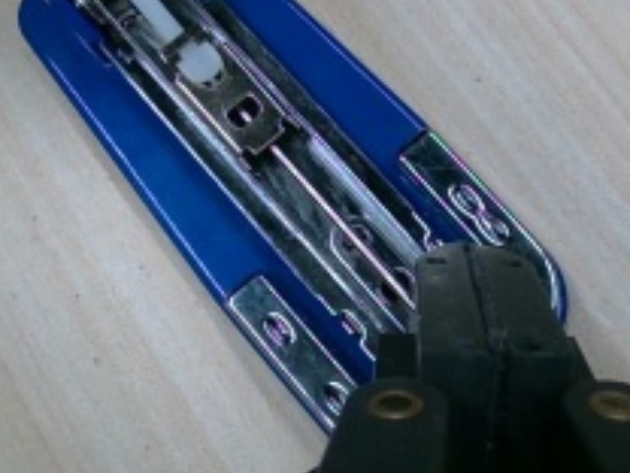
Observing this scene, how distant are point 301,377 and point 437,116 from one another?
0.216 ft

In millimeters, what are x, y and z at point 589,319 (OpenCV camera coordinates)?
(58, 18, 133)

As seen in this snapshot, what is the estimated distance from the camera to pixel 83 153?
0.157 m

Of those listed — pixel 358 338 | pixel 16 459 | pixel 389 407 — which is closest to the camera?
pixel 389 407

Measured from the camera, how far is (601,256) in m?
0.136

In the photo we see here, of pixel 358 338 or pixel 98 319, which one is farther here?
pixel 98 319

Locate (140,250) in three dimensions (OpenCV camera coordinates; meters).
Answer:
(-0.037, 0.003, 0.150)

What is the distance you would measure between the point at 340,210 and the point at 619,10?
0.274 feet

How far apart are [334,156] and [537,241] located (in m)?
0.048

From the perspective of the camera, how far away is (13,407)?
14.7 cm

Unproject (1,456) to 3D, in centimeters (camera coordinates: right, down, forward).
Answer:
(-6.4, 4.6, 14.5)

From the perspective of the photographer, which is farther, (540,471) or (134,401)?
(134,401)

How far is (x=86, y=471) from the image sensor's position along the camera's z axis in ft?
0.464

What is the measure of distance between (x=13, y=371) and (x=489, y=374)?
0.119m

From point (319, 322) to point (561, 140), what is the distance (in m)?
0.068

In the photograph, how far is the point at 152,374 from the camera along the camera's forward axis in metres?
0.144

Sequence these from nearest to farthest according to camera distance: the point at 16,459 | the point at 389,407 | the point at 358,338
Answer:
the point at 389,407 < the point at 358,338 < the point at 16,459

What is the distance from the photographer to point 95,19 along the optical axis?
0.136 metres

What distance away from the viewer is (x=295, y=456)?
0.136 m

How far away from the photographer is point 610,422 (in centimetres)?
5.6

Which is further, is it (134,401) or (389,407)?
(134,401)

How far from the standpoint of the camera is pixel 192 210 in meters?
0.138

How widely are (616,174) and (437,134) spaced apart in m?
0.043
